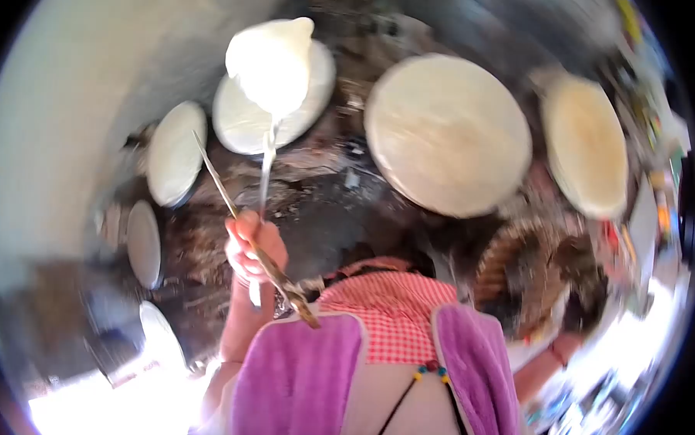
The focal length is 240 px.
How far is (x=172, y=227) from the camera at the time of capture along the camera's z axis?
2.618 feet

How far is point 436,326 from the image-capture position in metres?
0.26

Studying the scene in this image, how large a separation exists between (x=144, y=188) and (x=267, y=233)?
1.26 metres

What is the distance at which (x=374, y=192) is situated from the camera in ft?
4.30

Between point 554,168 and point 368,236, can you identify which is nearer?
point 554,168

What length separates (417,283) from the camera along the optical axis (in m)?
0.37

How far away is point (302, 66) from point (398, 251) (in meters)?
1.17

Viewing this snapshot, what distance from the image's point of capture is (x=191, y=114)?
624 millimetres

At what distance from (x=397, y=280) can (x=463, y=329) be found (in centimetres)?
15.1

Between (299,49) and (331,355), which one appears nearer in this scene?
(299,49)

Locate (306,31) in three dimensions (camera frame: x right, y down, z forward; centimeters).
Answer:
(-3.2, -15.3, 14.9)

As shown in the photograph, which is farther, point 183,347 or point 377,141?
point 183,347

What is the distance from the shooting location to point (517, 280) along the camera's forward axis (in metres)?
0.50

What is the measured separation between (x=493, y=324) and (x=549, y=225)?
448 millimetres

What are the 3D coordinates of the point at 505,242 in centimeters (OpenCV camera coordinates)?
(41.8, 6.8, 52.1)

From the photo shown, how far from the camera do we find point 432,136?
459 mm

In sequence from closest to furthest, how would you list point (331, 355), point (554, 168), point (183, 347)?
point (331, 355) < point (554, 168) < point (183, 347)

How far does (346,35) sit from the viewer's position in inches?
42.41

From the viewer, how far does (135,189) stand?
0.94m

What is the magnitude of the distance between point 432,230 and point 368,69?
968mm

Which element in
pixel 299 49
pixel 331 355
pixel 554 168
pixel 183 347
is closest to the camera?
pixel 299 49

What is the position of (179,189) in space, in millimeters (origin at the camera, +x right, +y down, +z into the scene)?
(-577, -92, 666)

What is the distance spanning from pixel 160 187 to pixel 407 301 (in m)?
0.90
